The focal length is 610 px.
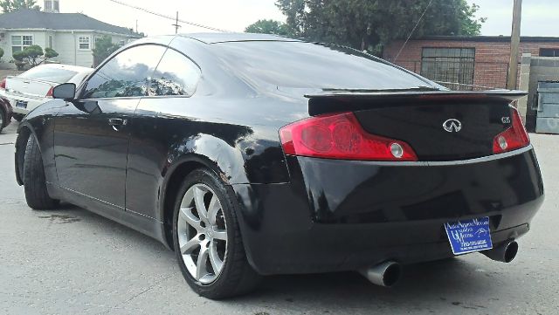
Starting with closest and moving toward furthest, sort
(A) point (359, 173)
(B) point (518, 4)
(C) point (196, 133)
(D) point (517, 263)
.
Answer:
(A) point (359, 173) < (C) point (196, 133) < (D) point (517, 263) < (B) point (518, 4)

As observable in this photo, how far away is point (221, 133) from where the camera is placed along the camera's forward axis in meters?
3.30

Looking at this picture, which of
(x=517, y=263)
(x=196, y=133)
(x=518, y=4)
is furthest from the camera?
(x=518, y=4)

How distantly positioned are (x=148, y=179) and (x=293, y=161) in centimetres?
130

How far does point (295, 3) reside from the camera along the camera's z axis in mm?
35656

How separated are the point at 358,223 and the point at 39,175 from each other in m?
3.58

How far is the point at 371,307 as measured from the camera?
334 cm

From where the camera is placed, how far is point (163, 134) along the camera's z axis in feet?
12.2

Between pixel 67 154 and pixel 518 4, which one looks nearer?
pixel 67 154

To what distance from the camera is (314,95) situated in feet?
9.73

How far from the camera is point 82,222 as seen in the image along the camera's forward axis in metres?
5.24

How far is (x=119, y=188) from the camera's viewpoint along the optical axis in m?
4.20

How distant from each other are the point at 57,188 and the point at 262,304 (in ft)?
8.46

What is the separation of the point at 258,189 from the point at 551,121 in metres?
15.4

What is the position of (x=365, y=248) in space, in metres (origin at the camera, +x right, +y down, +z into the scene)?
(0.41, 0.43, 2.93)

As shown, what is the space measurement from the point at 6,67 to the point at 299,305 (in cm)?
5530

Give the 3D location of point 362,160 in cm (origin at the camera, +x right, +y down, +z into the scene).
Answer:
(39, 2, 290)

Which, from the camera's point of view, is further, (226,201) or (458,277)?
(458,277)

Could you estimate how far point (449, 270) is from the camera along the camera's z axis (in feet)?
13.2

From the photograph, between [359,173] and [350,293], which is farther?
[350,293]

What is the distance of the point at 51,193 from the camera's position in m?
5.31

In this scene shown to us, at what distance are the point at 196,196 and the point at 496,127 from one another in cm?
169

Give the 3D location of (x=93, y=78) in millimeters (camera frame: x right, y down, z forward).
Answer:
(-1496, -631, 4934)
